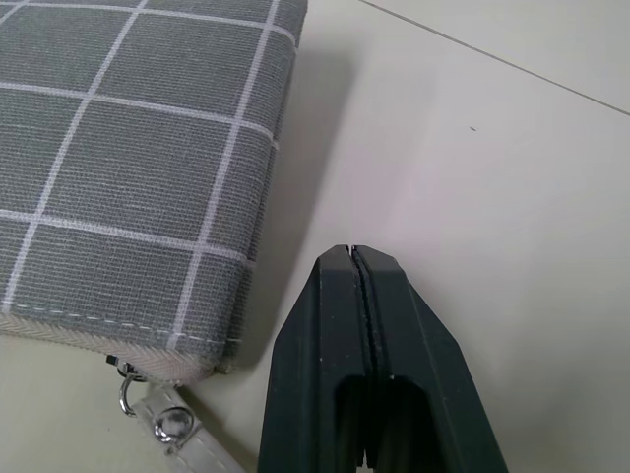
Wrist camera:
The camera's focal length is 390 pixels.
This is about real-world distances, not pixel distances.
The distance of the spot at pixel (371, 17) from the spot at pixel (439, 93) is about 2 in.
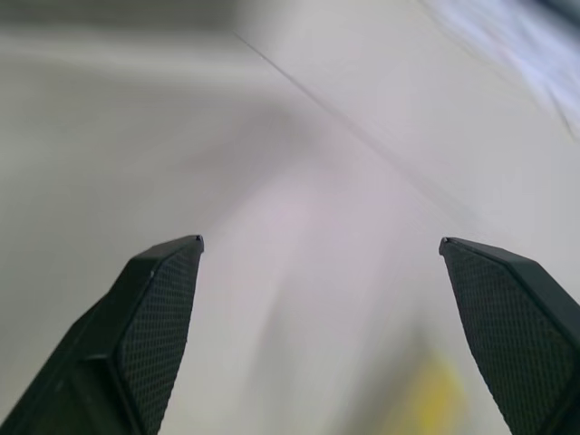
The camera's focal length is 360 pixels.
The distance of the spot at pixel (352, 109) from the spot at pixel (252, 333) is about 8 in.
